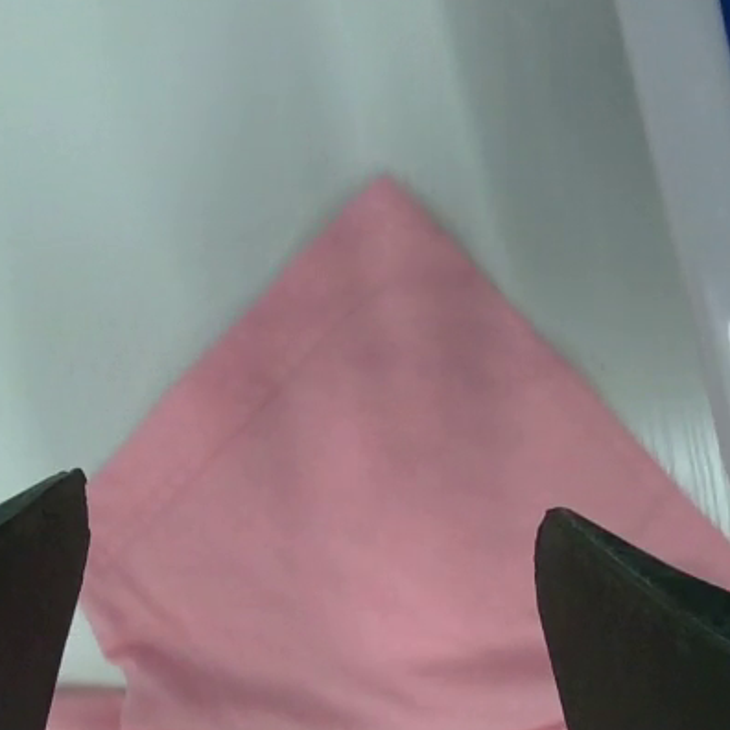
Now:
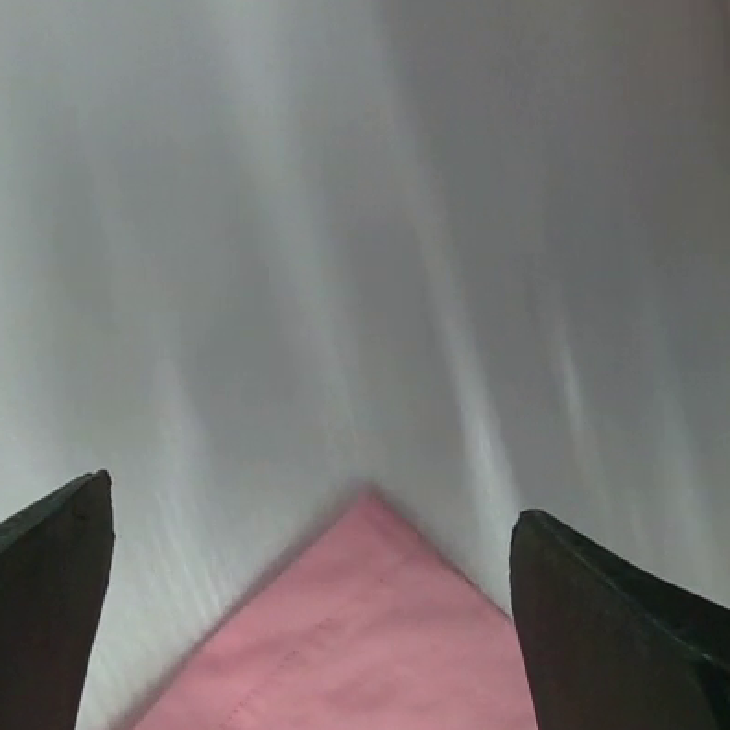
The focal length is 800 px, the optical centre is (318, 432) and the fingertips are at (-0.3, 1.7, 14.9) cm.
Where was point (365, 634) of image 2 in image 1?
[385, 329]
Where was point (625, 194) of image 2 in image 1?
out of view
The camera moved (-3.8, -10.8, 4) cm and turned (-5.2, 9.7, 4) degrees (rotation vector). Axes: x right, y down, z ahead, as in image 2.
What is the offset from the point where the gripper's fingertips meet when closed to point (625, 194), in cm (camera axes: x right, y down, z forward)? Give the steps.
In image 1: out of view, so can't triangulate
Estimated depth ≈ 16.9 cm
Right of the camera = (x − centre x) × depth ÷ focal length = (625 − 318) × 16.9 ÷ 800 = 6.5 cm
Down from the camera = (y − centre y) × depth ÷ focal length = (194 − 432) × 16.9 ÷ 800 = -5.0 cm
Offset = (right, down, depth) − fingertips = (6.5, -5.0, 16.9) − (-0.3, 1.7, 14.9) = (6.8, -6.7, 2.0) cm
Between the fingers? no
